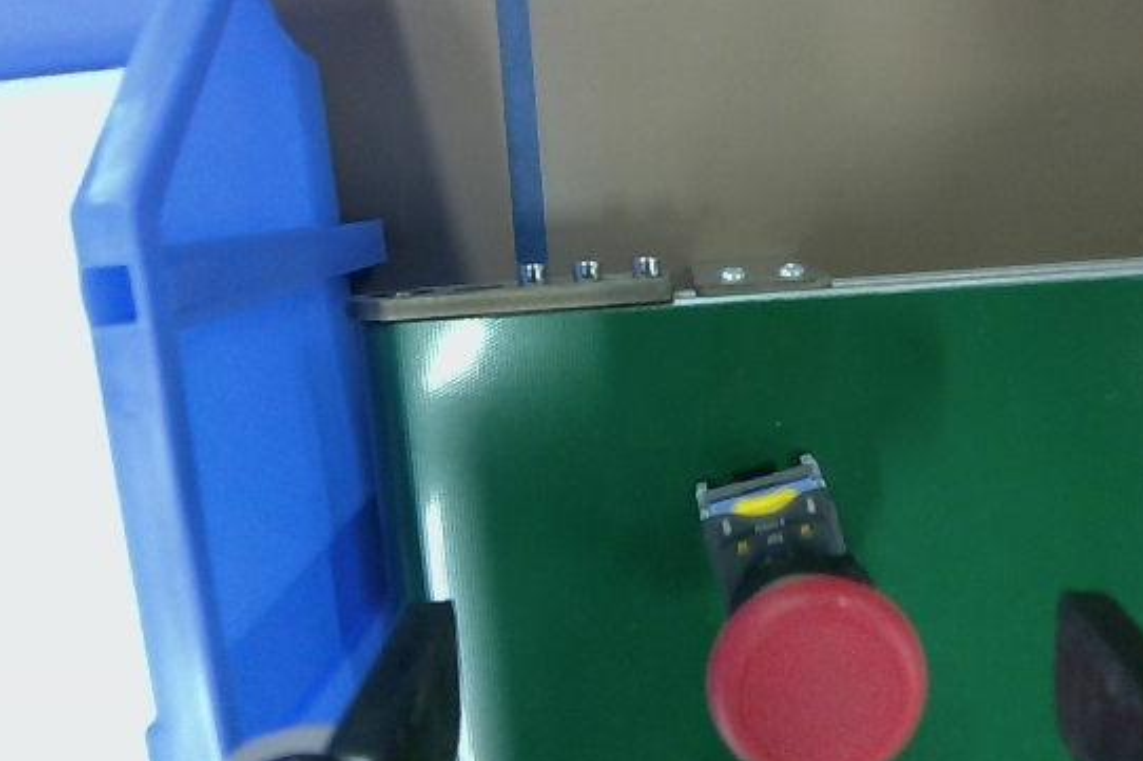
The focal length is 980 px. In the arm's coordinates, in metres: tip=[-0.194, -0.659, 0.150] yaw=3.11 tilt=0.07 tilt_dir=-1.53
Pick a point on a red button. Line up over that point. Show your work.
Red button: at (819, 677)
Going straight down, the gripper lands at: (727, 489)
Gap right in the picture ≈ 0.015 m
Gap up in the picture ≈ -0.024 m
Picture right, in the arm's axes = (cos(yaw), sin(yaw)) = (cos(3.11), sin(3.11)) = (-1.000, 0.032)
Picture up, in the arm's axes = (-sin(yaw), cos(yaw)) = (-0.032, -1.000)
Move = gap right * picture right + gap up * picture up = 0.015 * (-1.000, 0.032) + (-0.024) * (-0.032, -1.000) = (-0.014, 0.024) m
Goal = tip + move = (-0.194, -0.659) + (-0.014, 0.024) = (-0.208, -0.635) m
Length of the move = sqrt((-0.014)^2 + 0.024^2) = 0.028 m
Lined up before the move (within 0.02 m)? 0.028 >= 0.02, so no
